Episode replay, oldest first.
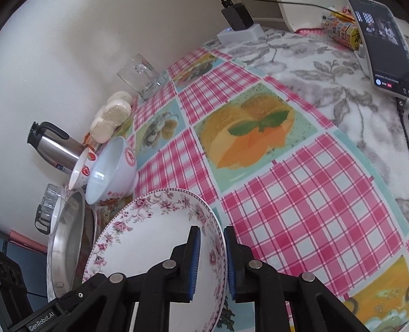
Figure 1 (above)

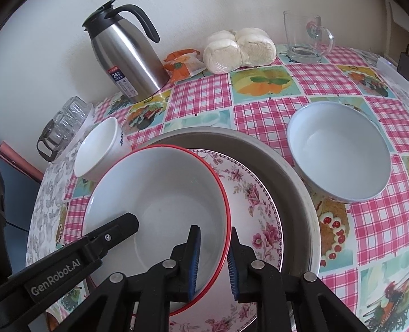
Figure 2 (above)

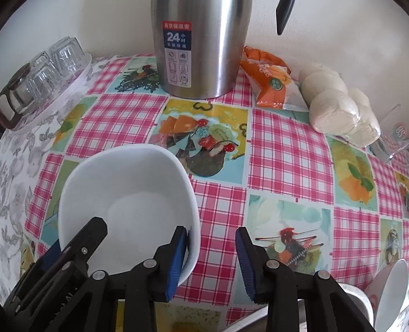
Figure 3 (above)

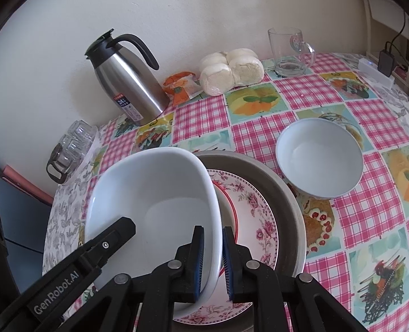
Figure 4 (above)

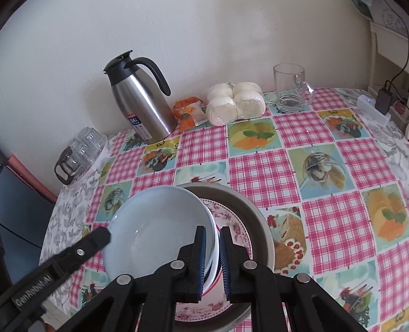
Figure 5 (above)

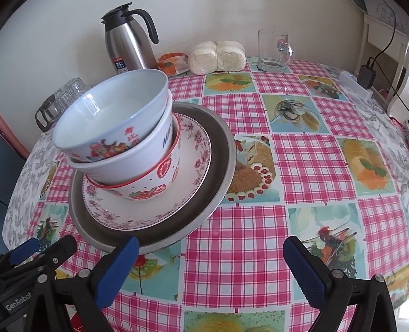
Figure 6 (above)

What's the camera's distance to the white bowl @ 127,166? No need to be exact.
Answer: Approx. 12 cm
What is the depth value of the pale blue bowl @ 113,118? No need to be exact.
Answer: Approx. 15 cm
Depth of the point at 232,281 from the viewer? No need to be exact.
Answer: Approx. 16 cm
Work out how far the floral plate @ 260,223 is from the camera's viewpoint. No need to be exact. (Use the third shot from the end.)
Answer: Approx. 17 cm
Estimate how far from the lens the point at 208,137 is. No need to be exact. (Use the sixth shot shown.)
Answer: Approx. 21 cm
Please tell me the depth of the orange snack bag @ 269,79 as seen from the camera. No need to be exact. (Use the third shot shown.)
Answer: Approx. 21 cm
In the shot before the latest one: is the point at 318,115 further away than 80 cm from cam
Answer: No
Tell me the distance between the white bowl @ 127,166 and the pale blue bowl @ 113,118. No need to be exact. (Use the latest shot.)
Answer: Approx. 6 cm
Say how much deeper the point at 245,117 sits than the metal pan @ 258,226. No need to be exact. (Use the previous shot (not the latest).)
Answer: Approx. 22 cm
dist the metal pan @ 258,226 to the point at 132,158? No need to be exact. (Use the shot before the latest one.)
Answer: Approx. 41 cm
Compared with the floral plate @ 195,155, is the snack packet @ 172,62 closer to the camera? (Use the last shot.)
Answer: No
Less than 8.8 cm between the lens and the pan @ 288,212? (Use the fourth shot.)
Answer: No
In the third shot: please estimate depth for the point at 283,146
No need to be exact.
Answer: Approx. 20 cm
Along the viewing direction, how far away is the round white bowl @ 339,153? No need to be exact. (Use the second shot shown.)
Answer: Approx. 14 cm
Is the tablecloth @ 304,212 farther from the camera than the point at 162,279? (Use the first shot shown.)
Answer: Yes
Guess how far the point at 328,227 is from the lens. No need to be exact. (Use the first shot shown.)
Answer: Approx. 10 cm
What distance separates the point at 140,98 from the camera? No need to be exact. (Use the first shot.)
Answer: Approx. 49 cm
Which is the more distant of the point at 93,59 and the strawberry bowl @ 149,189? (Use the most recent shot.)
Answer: The point at 93,59
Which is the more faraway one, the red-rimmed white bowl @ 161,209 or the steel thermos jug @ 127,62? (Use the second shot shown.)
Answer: The steel thermos jug
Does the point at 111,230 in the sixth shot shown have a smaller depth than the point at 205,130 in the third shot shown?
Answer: Yes
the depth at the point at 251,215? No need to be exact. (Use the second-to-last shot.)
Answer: Approx. 22 cm
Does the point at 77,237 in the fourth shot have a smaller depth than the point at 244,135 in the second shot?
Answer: No
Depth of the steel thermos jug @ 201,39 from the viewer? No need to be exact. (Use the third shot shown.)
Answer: Approx. 16 cm
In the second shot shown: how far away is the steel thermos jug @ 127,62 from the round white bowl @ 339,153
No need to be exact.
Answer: Approx. 41 cm
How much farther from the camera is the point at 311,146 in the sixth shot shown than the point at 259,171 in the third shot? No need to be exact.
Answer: 5 cm
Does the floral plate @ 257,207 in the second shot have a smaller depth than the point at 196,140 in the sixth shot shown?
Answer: Yes
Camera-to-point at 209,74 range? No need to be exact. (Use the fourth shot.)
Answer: Approx. 34 cm
